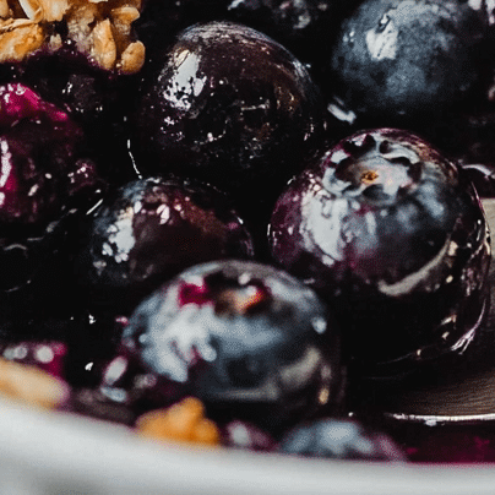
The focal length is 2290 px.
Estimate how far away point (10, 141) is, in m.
0.176
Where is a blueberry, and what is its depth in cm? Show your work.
Location: (387, 245)
Opposite edges: (330, 152), (455, 348)
Apparent size = √((455 − 330)² + (348 − 152)²) = 232 px
Physical size ≈ 1.7 cm
Depth = focal length × physical size ÷ apparent size = 2290 × 1.7 ÷ 232 = 16.8 cm
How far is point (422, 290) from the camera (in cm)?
17.0
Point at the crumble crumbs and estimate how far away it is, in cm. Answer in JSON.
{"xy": [16, 381], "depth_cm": 16.0}
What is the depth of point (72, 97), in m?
0.185
